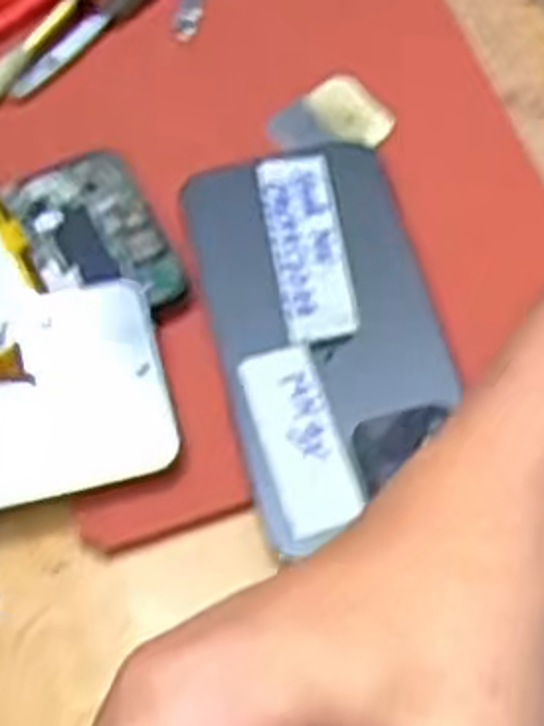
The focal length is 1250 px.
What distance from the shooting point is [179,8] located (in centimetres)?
51.5

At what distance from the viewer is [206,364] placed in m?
0.432

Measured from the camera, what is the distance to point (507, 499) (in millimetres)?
245

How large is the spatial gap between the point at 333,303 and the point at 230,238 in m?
0.047

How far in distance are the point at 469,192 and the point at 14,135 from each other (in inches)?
6.76

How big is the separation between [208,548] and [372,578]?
17.3 centimetres

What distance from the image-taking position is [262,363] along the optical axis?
429 millimetres

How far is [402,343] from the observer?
43.4 cm

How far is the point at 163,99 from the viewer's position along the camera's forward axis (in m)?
0.499

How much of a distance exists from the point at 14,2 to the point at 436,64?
166 mm

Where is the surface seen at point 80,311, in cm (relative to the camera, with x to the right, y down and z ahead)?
(-6.4, -1.7, 43.3)

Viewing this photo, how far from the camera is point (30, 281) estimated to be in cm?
44.2

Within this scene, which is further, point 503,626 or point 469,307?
point 469,307

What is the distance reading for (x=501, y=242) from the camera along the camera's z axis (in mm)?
464

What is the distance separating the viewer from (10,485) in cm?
40.6

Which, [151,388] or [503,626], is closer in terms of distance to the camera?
[503,626]

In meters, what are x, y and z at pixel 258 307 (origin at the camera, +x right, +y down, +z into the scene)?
(-0.004, -0.019, 0.440)

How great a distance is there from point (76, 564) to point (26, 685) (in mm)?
41

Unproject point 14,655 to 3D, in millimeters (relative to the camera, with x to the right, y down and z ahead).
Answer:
(-81, 93, 398)

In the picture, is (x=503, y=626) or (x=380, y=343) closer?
(x=503, y=626)

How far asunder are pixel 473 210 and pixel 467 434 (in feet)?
0.756
